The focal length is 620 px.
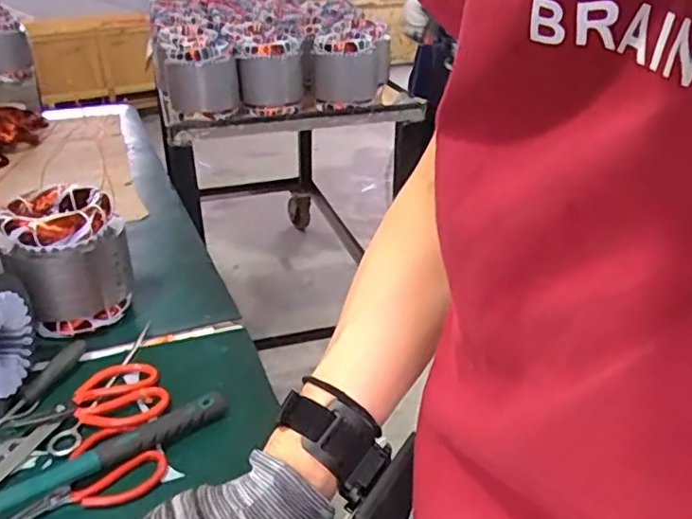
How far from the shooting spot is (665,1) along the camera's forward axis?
159mm

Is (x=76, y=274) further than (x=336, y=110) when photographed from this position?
No

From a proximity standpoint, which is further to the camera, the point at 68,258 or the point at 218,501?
the point at 68,258

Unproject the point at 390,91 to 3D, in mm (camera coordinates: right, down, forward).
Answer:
(104, -393, 1450)

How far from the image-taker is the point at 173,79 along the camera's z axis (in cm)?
127.8

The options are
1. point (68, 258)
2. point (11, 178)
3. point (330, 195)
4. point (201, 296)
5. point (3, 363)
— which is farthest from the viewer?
point (330, 195)

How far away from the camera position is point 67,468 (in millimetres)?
569

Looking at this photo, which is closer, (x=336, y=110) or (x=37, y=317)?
(x=37, y=317)

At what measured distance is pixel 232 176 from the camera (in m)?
2.48

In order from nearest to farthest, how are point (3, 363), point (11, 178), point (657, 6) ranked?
point (657, 6), point (3, 363), point (11, 178)

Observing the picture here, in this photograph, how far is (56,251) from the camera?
718 millimetres

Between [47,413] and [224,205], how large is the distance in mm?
1818

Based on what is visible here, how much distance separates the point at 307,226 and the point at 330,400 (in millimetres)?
2106

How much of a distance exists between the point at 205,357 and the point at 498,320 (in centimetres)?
57.2

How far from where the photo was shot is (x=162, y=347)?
0.76 m

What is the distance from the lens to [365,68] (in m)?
1.43

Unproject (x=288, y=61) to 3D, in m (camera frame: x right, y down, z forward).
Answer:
(-0.125, -0.429, 1.333)

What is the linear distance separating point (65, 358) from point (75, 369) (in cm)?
1.7

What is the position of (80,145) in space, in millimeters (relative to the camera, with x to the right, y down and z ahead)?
(-675, -290, 1547)

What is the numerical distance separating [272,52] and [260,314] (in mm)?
1099

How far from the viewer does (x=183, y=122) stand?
1.29 meters

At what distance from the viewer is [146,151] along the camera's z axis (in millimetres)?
1329

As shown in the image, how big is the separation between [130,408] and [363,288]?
0.41 metres
